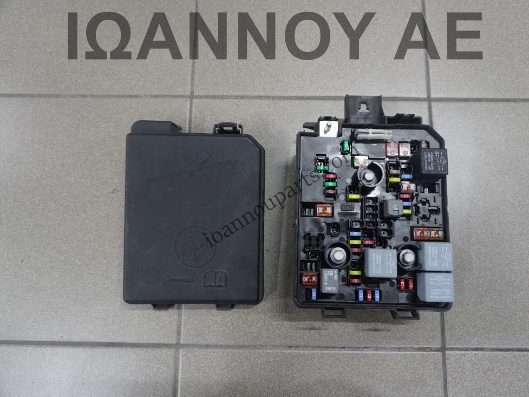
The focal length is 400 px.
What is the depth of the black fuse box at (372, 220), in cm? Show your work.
Endpoints: (372, 96), (372, 308)
Real size ~ 23.1 cm
Size in the image = 308 - 96 = 212 px
Depth = focal length * real size / size in the image = 400 * 23.1 / 212 = 43.6 cm
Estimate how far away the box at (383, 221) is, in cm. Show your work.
Endpoints: (373, 95), (373, 308)
Real size ~ 23.2 cm
Size in the image = 308 - 95 = 213 px
Depth = focal length * real size / size in the image = 400 * 23.2 / 213 = 43.6 cm
